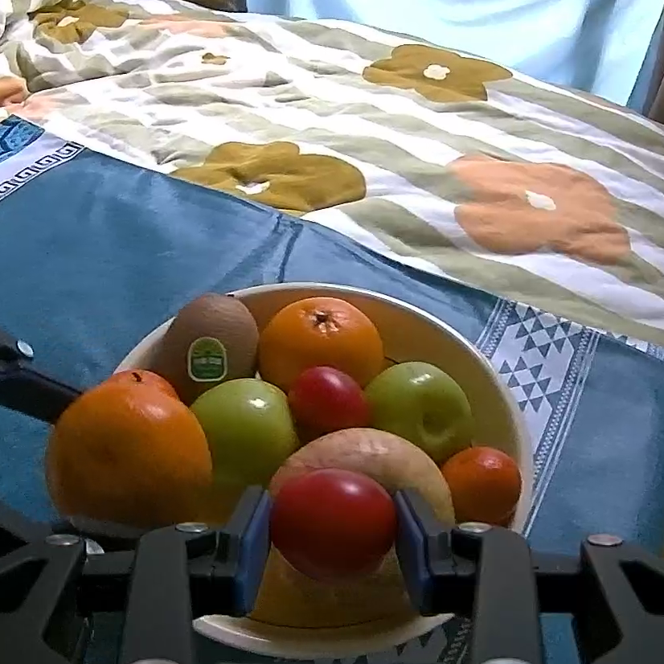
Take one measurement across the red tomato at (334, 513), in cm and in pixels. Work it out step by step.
True size ≈ 2.5 cm
Edges: (334, 469), (334, 576)
Size in the image = 576 − 469 = 107 px
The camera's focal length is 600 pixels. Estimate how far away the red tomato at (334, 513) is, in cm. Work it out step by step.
Depth = focal length × true size ÷ size in the image = 600 × 2.5 ÷ 107 = 14.0 cm
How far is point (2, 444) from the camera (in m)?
0.284
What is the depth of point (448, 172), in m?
0.838
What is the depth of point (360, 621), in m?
0.203
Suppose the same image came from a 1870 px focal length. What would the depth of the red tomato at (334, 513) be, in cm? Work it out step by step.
Depth = focal length × true size ÷ size in the image = 1870 × 2.5 ÷ 107 = 43.7 cm
